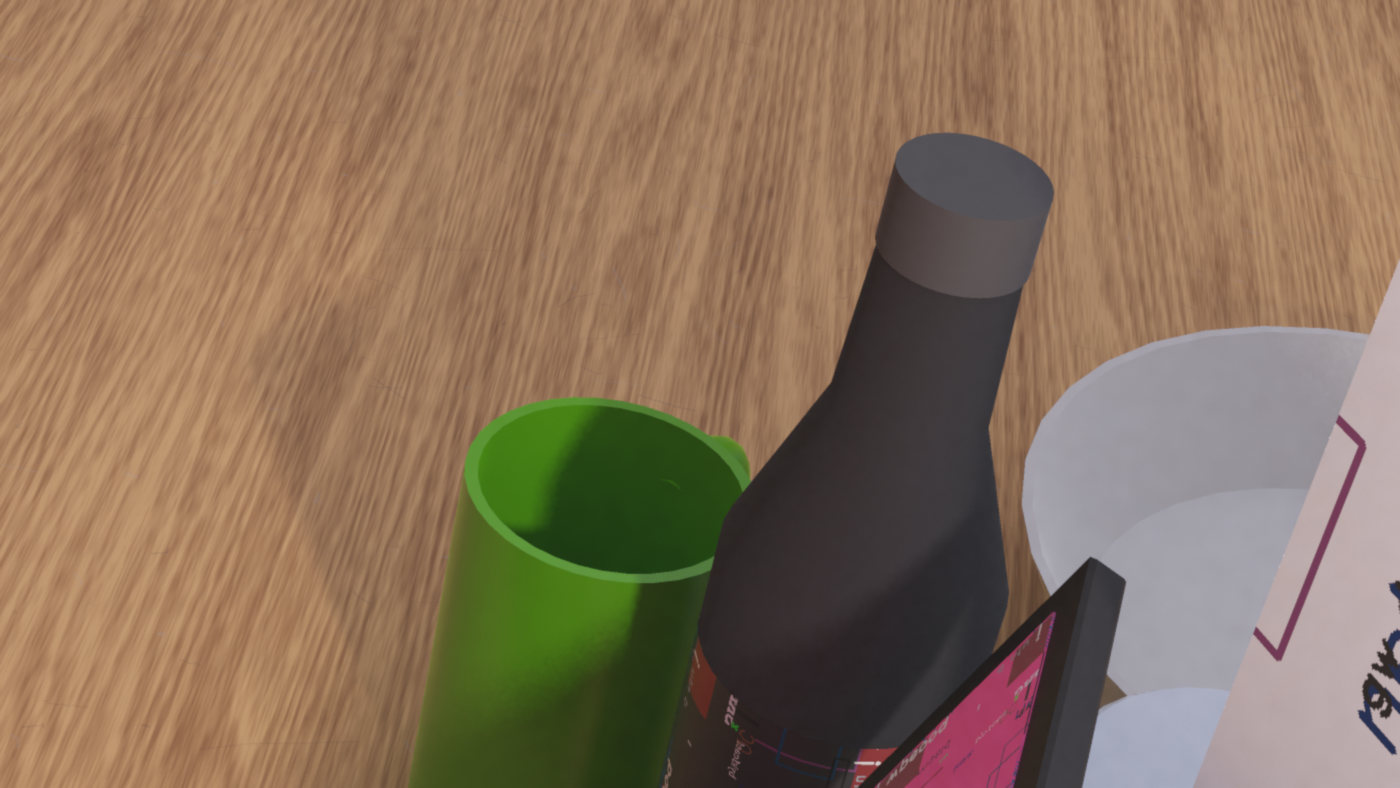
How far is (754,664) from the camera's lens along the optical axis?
0.570 m

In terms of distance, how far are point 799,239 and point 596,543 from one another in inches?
10.51

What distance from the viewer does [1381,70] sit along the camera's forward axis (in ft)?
3.697

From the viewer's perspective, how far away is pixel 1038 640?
0.502 meters

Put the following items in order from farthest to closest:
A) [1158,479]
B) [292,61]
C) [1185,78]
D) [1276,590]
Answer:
[1185,78] > [292,61] > [1158,479] > [1276,590]

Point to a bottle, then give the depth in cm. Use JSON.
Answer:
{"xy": [873, 501], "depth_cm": 55.1}

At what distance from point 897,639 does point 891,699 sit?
1.4cm

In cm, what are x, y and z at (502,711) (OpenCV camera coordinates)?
(-4.5, 7.2, 65.1)

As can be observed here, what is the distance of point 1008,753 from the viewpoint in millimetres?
477

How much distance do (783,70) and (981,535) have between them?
1.626ft

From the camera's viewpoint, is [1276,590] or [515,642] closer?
[1276,590]

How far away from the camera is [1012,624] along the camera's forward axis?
0.801 meters

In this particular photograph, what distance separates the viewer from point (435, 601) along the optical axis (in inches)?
30.03

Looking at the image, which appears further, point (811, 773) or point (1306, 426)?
point (1306, 426)

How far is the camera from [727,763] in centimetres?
58.6

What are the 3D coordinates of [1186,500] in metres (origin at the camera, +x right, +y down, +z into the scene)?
(0.145, 0.032, 0.858)

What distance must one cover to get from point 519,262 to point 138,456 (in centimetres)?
16.0

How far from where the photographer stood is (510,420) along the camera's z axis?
663 mm
